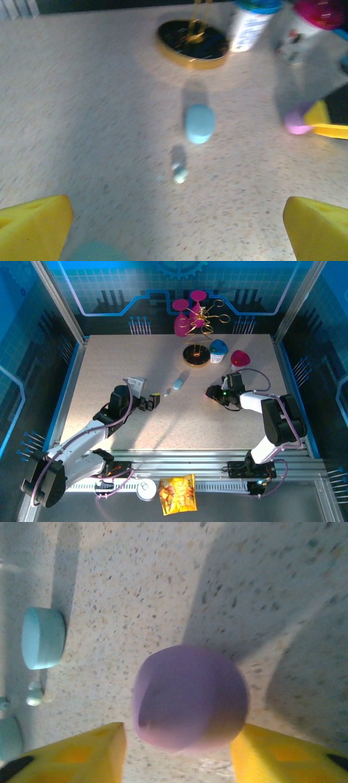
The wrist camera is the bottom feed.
(1) How far away along the pointing direction is the pale blue pill-shaped case at column 43, row 637 from the gripper fingertips (cm)? Round it. Reply in plain English.
Solution: The axial distance from the jaws to the pale blue pill-shaped case at column 43, row 637 is 10 centimetres.
(2) Camera distance of the lilac case at column 188, row 695 (cm)? Round it. Reply in plain English.
Solution: The lilac case at column 188, row 695 has a depth from the camera of 8 centimetres.
(3) Need to align with the pale blue pill-shaped case at column 43, row 637: what's my horizontal and vertical correction (cm)? Round it. Reply in plain English.
Solution: You point straight at the pale blue pill-shaped case at column 43, row 637 after moving 11 centimetres to the left and 1 centimetre up.
